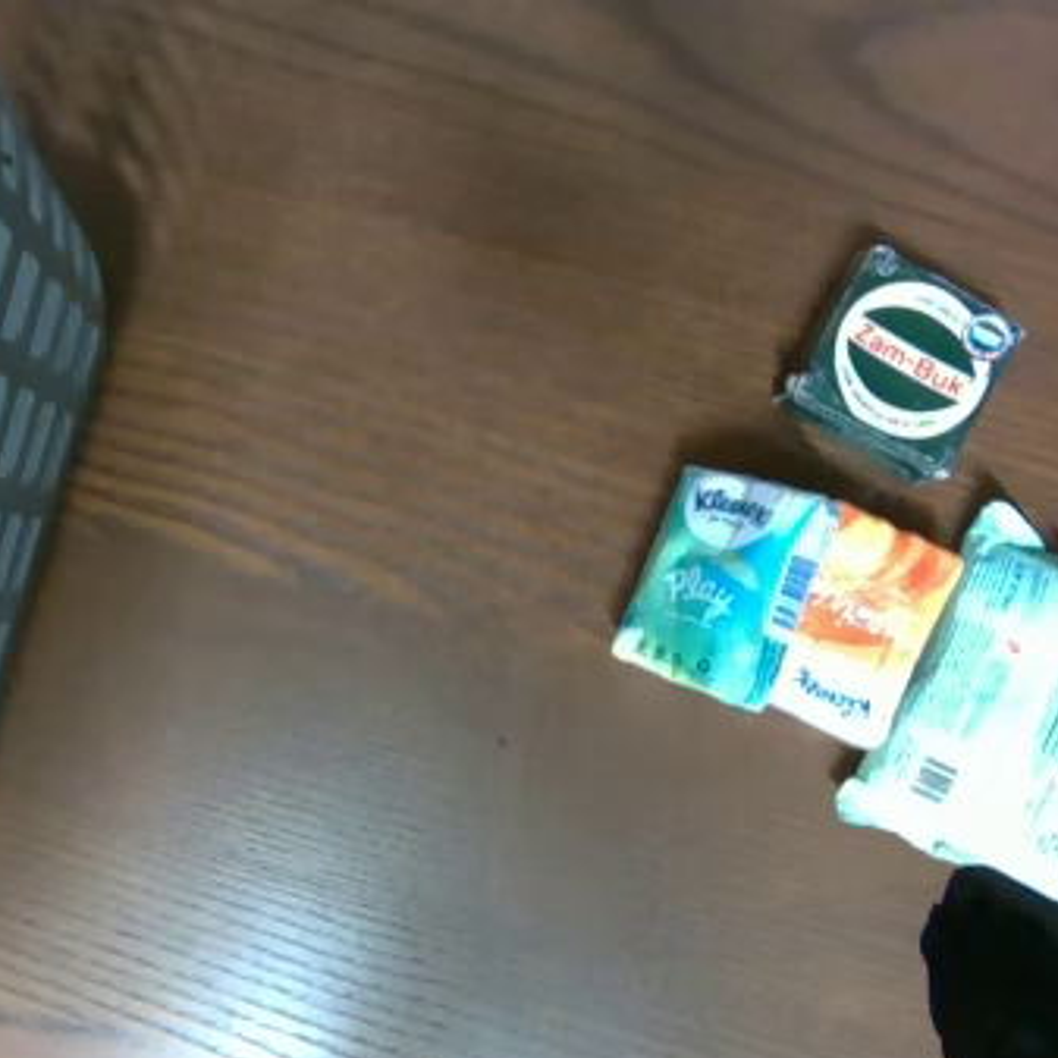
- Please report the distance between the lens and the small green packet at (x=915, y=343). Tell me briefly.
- Approximately 35.8 cm.
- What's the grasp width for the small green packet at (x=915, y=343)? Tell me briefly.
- roughly 6.2 cm
